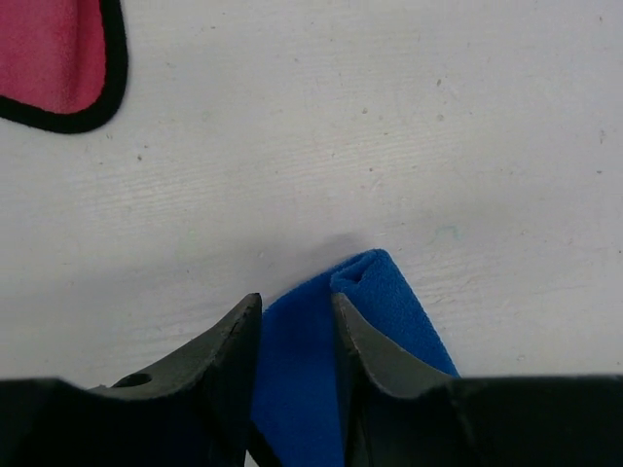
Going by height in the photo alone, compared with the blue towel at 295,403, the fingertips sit higher.
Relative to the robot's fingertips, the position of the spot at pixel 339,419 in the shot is lower.
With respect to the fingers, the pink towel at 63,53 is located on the left.
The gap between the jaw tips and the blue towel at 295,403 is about 7.7 centimetres.
